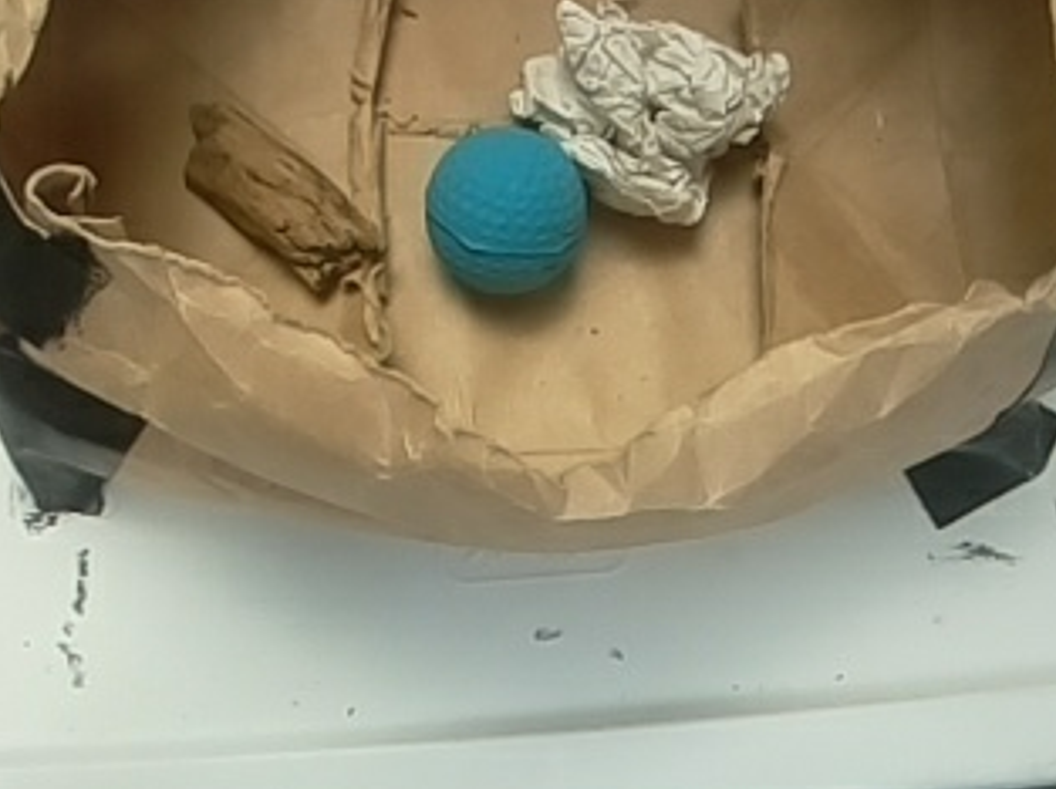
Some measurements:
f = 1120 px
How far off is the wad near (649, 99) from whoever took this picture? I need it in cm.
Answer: approximately 27.1 centimetres
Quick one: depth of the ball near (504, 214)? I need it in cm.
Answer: approximately 26.6 centimetres
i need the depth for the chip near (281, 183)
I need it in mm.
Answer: approximately 279 millimetres
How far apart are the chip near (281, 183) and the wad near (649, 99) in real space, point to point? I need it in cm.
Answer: approximately 9.3 centimetres
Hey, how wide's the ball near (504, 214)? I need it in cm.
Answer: approximately 3.9 centimetres
